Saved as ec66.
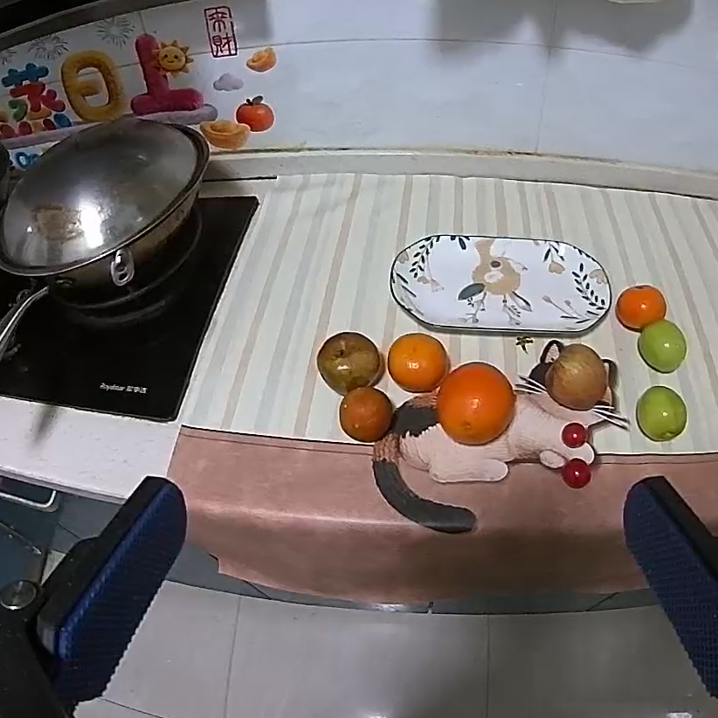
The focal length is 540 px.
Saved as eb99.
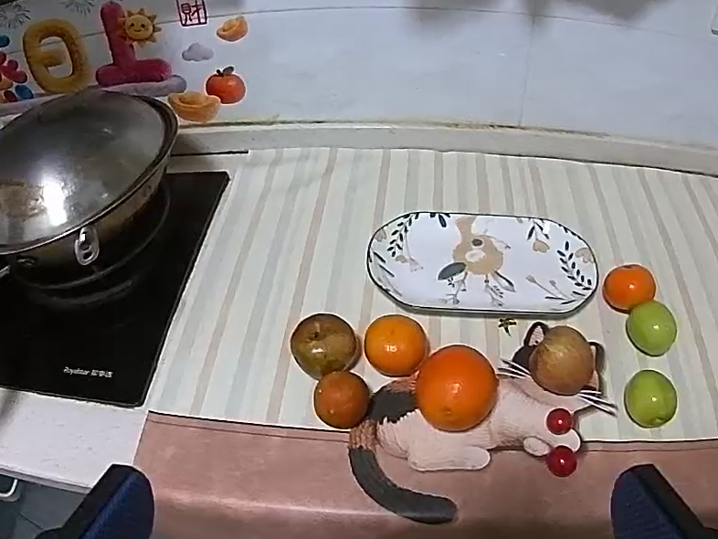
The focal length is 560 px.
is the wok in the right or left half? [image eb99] left
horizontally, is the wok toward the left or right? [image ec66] left
